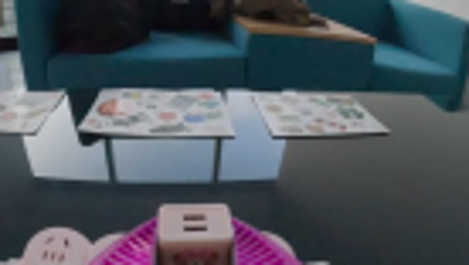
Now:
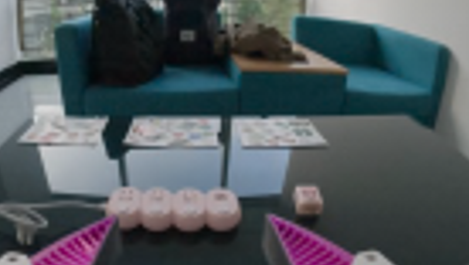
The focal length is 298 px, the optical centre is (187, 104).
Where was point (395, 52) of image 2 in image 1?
[414, 27]
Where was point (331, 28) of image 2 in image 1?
out of view
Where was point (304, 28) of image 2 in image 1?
out of view
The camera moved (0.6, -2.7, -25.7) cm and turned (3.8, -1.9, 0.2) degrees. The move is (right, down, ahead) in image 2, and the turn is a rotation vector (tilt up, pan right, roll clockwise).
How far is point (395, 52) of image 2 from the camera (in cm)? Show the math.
Match in image 1: (414, 27)
Lens distortion: too large to triangulate
Depth by eye ≈ 145.5 cm
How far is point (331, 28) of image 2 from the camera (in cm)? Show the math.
Match in image 1: out of view, so can't triangulate
Depth by eye ≈ 167.3 cm
